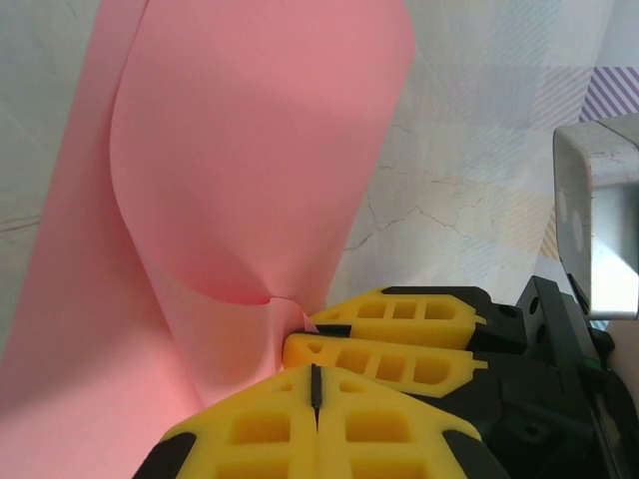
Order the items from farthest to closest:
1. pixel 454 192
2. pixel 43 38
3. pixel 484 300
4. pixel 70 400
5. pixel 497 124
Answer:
pixel 497 124, pixel 454 192, pixel 484 300, pixel 70 400, pixel 43 38

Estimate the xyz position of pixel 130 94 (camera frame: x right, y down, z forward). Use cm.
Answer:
(-3.7, -3.0, 7.9)

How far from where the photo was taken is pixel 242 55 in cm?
9.6

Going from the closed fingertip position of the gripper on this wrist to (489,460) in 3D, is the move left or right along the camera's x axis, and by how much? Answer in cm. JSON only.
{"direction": "right", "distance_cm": 2.4}

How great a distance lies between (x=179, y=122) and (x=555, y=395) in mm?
113

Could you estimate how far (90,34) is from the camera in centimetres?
7.1

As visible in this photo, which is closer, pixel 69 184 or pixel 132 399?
pixel 69 184

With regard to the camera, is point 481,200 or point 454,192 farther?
point 481,200

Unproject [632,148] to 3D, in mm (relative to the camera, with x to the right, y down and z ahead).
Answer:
(68, -20, 82)

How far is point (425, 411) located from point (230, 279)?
0.066 meters

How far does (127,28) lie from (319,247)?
0.292ft

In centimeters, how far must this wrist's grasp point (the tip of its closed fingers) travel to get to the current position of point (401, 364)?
3.5

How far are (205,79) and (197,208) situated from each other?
3.1cm

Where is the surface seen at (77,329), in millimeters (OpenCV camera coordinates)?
(-51, 19, 84)

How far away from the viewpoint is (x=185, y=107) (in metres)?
0.088

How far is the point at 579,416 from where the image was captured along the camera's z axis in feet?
0.303

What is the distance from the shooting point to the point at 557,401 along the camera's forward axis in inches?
3.77

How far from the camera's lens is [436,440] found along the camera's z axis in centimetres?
6.0

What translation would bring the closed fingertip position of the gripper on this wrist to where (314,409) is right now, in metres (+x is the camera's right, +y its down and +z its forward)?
(-0.001, -0.005, -0.023)

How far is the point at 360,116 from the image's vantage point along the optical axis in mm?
139

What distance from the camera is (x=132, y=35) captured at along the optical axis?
7.6cm

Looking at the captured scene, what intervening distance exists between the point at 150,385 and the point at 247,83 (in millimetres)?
82

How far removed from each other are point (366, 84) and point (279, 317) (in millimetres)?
86

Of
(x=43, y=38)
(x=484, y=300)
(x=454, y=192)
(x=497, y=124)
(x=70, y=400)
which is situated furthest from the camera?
(x=497, y=124)

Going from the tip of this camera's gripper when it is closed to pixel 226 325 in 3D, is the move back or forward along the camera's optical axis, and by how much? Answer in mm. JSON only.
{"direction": "forward", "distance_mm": 24}

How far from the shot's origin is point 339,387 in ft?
0.262

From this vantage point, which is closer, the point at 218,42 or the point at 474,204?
the point at 218,42
